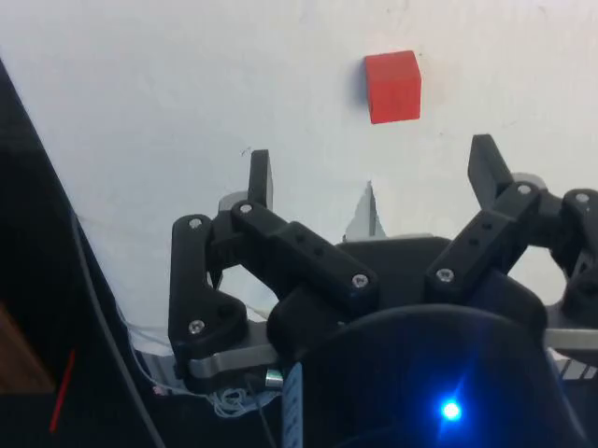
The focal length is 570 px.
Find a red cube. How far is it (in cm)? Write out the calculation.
Position in the image: (392, 86)
Edges: (390, 52), (398, 121)
Span in pixels = √((398 − 390)² + (121 − 52)²) = 69 px
Actual span ≈ 6.9 cm
Distance = focal length × actual span / span in pixels = 570 × 6.9 / 69 = 57.0 cm
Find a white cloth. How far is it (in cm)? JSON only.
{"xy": [188, 93], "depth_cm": 60.8}
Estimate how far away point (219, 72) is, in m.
0.590
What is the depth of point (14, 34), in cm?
55.8
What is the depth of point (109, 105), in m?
0.618
